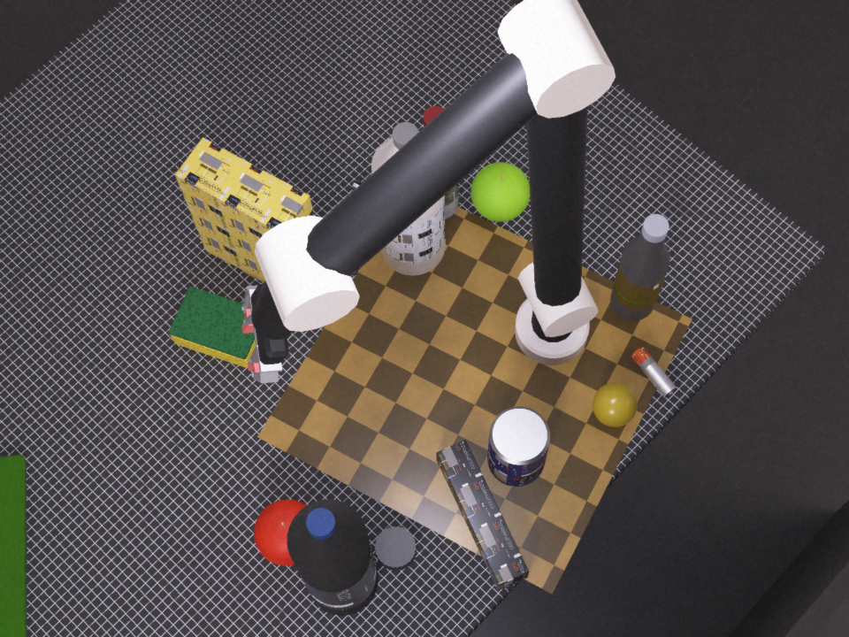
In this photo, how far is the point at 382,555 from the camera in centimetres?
170.3

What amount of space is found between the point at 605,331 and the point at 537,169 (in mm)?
536

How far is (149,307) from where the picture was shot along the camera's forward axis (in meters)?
1.86

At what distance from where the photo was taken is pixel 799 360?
264.7 cm

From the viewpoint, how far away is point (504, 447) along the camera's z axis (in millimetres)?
1660

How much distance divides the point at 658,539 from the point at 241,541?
1034 mm

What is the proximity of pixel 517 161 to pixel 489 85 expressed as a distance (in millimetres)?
763

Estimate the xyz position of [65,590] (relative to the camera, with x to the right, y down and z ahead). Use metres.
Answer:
(-0.449, 0.340, 1.719)

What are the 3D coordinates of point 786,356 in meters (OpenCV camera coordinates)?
(0.698, 0.072, 2.651)

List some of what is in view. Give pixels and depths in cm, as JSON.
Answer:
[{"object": "bottle", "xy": [641, 271], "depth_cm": 169.8}]

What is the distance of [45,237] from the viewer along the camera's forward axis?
6.234 ft

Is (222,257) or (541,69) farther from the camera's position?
(222,257)

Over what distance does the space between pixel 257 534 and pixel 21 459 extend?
33.8 centimetres

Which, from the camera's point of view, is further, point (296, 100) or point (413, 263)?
point (296, 100)

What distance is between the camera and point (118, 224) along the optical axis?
1905 mm

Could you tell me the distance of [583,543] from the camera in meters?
2.52

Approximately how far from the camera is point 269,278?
1.25m

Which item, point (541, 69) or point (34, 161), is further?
point (34, 161)
